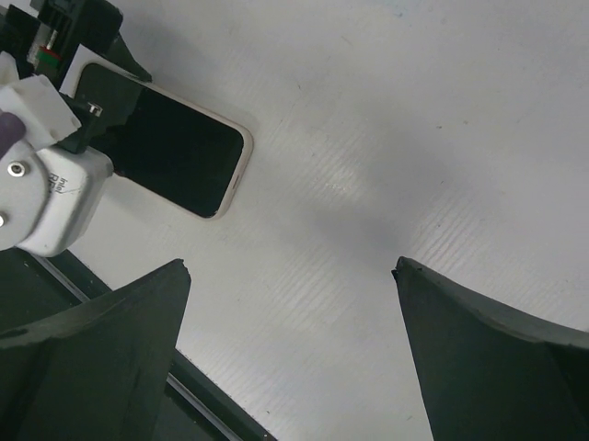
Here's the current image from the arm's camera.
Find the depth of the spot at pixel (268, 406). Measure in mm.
282 millimetres.

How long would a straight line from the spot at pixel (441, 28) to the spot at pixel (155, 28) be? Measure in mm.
204 millimetres.

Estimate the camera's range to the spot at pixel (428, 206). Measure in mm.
240 millimetres.

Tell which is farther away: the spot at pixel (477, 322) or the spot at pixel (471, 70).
The spot at pixel (471, 70).

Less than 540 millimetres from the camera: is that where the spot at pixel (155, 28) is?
Yep.

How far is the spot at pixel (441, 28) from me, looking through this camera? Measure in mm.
227 millimetres.

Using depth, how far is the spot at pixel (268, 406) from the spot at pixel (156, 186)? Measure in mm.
193 millimetres.

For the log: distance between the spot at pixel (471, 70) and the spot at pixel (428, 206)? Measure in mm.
90 millimetres.

